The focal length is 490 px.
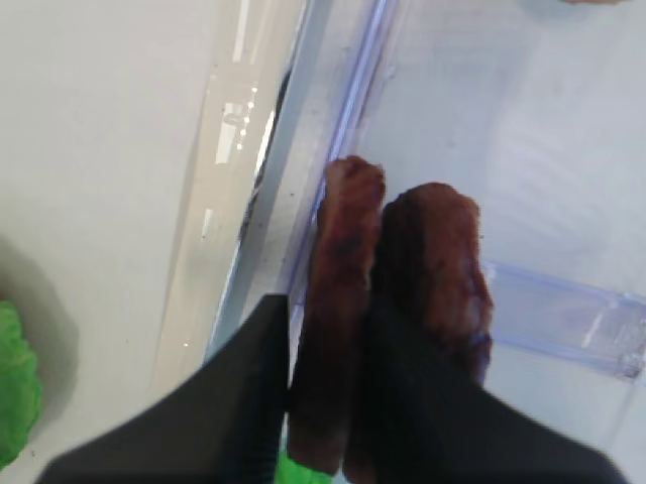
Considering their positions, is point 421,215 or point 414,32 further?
point 414,32

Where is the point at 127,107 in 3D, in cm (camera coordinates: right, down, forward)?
(-7.0, -4.2, 17.6)

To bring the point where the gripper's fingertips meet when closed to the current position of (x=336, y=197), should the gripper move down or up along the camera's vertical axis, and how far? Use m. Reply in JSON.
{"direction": "up", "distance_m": 0.032}

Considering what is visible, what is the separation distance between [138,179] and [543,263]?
0.538 feet

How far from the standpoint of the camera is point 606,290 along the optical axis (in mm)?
211

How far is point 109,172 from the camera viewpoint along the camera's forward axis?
0.181 metres

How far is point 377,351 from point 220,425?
3.9cm

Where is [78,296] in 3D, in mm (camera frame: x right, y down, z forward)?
(-95, 27, 191)

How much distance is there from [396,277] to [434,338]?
29mm

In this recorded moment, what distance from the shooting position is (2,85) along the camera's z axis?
0.562 ft

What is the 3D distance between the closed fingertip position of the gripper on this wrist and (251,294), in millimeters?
82

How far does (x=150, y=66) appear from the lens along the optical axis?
0.173 metres

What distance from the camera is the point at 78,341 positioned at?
0.196 m

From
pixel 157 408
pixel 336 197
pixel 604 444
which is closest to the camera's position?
pixel 157 408

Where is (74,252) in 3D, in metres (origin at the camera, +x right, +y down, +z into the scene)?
(-0.095, 0.010, 0.187)

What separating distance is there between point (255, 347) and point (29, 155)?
13.5cm

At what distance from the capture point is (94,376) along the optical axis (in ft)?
0.657

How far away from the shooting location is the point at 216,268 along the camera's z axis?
19.3cm

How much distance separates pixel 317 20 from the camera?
175mm

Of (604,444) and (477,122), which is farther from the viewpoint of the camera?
(604,444)

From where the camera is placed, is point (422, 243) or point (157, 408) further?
point (422, 243)

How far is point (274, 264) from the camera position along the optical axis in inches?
7.76

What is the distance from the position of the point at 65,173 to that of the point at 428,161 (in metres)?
0.135

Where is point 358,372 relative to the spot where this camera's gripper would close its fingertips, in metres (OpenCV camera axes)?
(0.008, 0.008, -0.012)

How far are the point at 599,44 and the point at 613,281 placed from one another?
96mm

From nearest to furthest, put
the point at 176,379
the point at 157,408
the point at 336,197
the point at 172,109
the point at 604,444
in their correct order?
the point at 157,408 < the point at 336,197 < the point at 172,109 < the point at 176,379 < the point at 604,444

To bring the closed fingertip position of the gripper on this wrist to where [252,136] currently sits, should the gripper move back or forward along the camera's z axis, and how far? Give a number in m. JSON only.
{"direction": "forward", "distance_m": 0.059}
